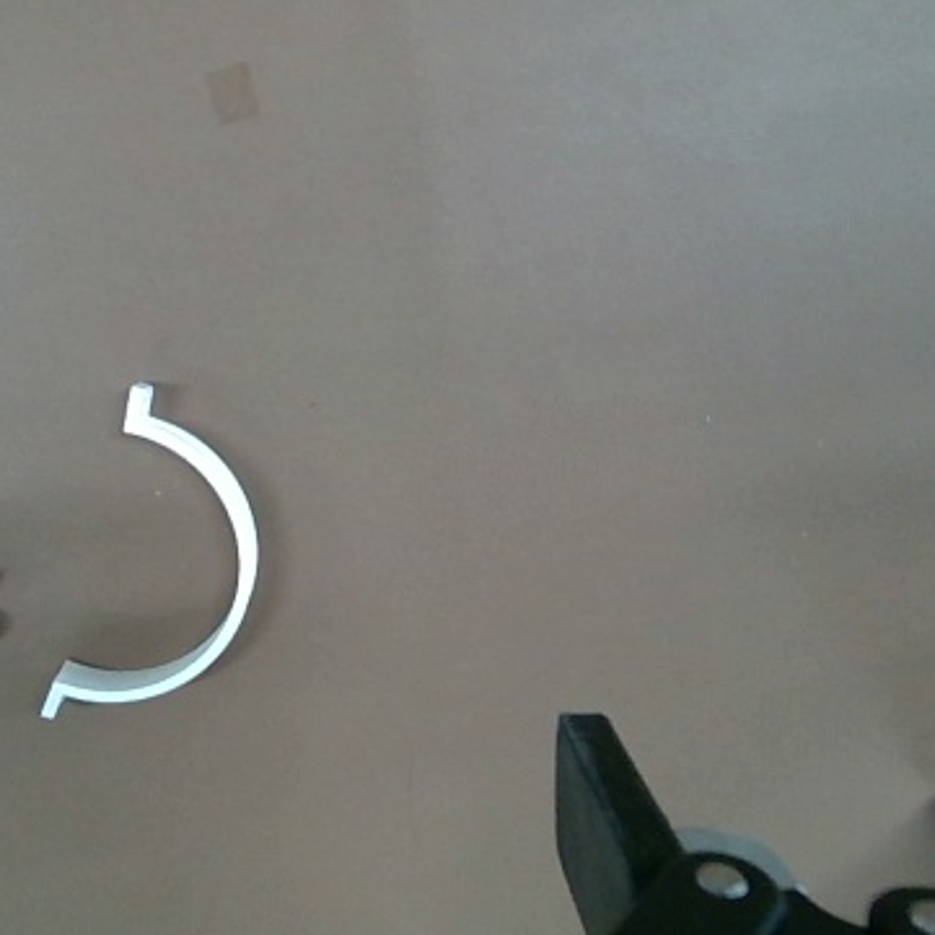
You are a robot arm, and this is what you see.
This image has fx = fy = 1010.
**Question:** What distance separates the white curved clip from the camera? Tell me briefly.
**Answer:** In camera coordinates, the white curved clip has a depth of 56.3 centimeters.

